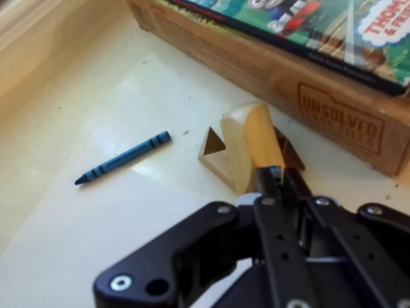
(1) is the half-round wooden block at (x=259, y=137) nearer to camera compared to the orange-brown game box at (x=268, y=77)
(Y/N)
Solution: Y
(2) From the camera, how far is the loose blue crayon at (x=122, y=158)? In cm, please.
Solution: Approximately 25.3 cm.
(3) Who's farther from the camera here, the thin picture book at (x=327, y=38) or point (x=147, y=52)?
Solution: Point (x=147, y=52), I'd say.
(4) Can you tell if point (x=319, y=154) is closer to the camera than point (x=91, y=110)? (Y/N)
Solution: Y
